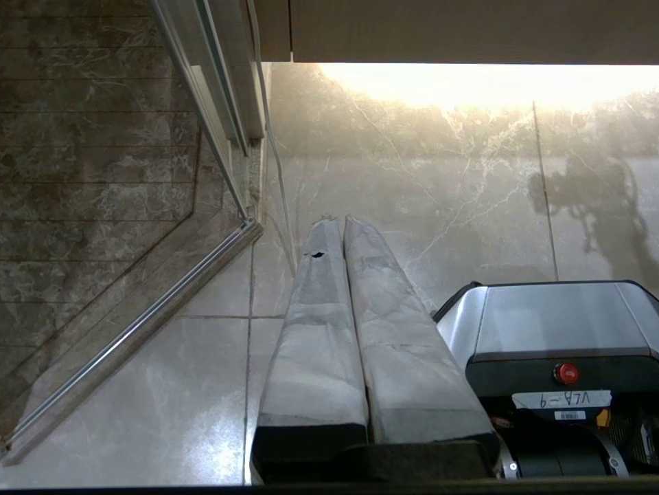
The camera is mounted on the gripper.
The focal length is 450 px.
From where the picture was taken, the spot at x=189, y=135 is about 81 centimetres away.
The segment joining the spot at x=93, y=286 and the spot at x=189, y=135 has a length of 32 centimetres.
The distance of the spot at x=436, y=261 from the spot at x=91, y=191 is about 64 centimetres.
The distance from the camera to the spot at x=583, y=80 comes out to 89 centimetres.
The z-distance from the camera to the spot at x=436, y=261 is 80 centimetres.
